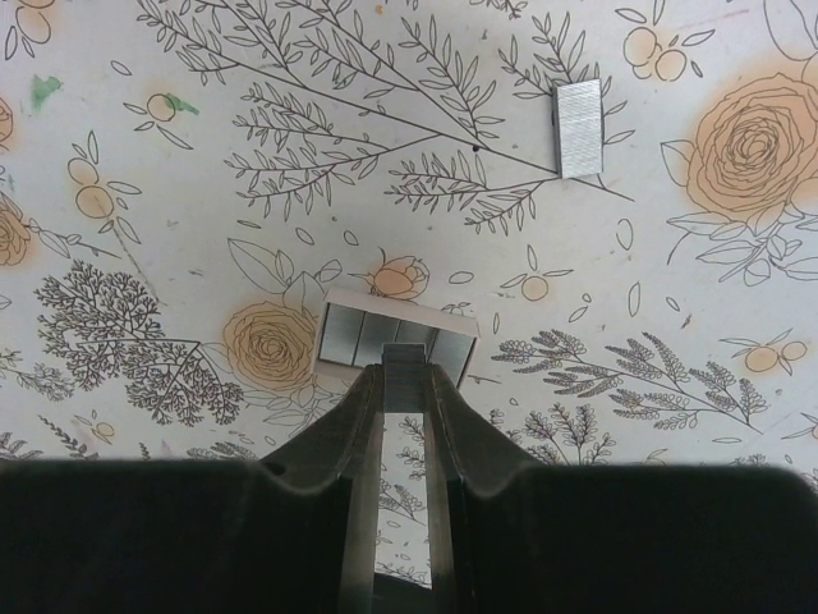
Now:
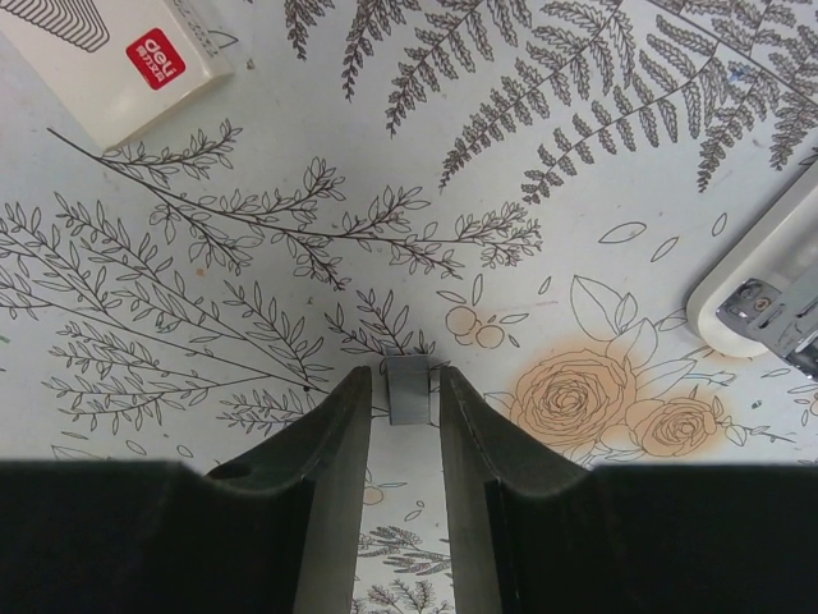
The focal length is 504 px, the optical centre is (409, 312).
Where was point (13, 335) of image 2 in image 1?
[202, 105]
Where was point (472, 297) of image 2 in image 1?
[653, 13]
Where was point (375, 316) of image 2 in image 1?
[549, 48]
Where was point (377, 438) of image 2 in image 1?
[543, 208]
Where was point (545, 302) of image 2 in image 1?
[734, 12]
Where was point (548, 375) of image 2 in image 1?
[734, 113]
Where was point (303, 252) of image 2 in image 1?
out of view
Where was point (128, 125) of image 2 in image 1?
out of view
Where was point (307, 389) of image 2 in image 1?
[476, 149]
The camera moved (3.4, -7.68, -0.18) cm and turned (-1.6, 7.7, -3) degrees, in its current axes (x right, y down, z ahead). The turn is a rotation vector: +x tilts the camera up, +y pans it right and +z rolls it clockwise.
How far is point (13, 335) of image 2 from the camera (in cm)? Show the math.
Same point in image 1: (202, 105)
Lens distortion: small
Corrected for the turn = (202, 105) rotated by (1.6, -7.7, 3) degrees = (127, 60)
Disparity in y = 60 − 335 = -275 px
Pixels from centre = 60 − 312 = -252 px
Depth = (focal length × move down − pixels from centre × move ahead) / disparity = (504 × (-7.68) − (-252) × (-0.18)) / (-275) = (-3870.72 − 45.36) / (-275) = -3916.08 / (-275) = 14.2 cm
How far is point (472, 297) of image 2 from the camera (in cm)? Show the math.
Same point in image 1: (653, 13)
Lens distortion: small
Corrected for the turn = (653, 13) rotated by (1.6, -7.7, 3) degrees = (592, 22)
Disparity in y = 22 − 297 = -275 px
Pixels from centre = 22 − 312 = -290 px
Depth = (focal length × move down − pixels from centre × move ahead) / disparity = (504 × (-7.68) − (-290) × (-0.18)) / (-275) = (-3870.72 − 52.2) / (-275) = -3922.92 / (-275) = 14.3 cm
